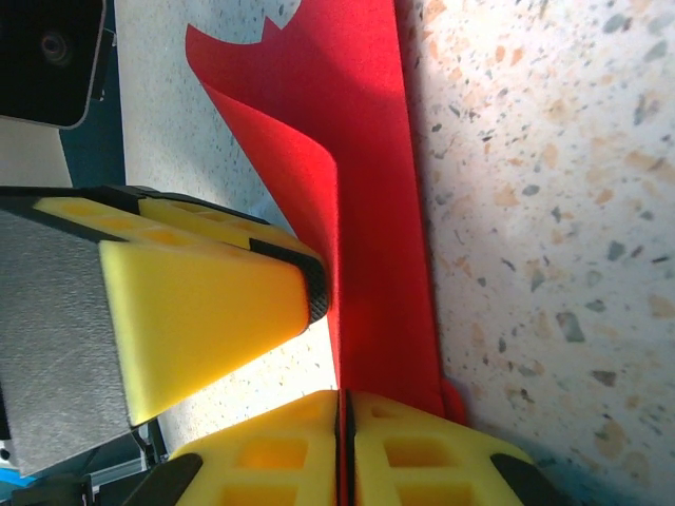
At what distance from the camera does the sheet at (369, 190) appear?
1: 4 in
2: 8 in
1: 4 in
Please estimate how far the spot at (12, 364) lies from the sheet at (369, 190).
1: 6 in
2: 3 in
2: 3 in
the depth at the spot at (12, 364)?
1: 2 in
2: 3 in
2: 3 in
